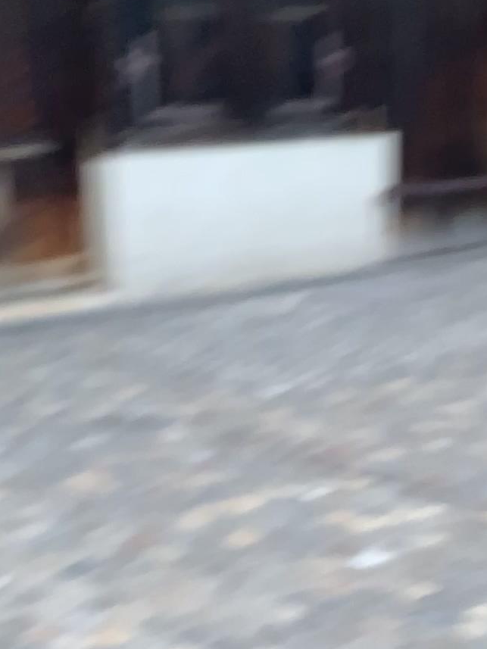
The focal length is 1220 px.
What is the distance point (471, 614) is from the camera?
286 centimetres

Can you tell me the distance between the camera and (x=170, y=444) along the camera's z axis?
4254mm

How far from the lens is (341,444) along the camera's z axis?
420 centimetres

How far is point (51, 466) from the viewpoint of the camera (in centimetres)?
405
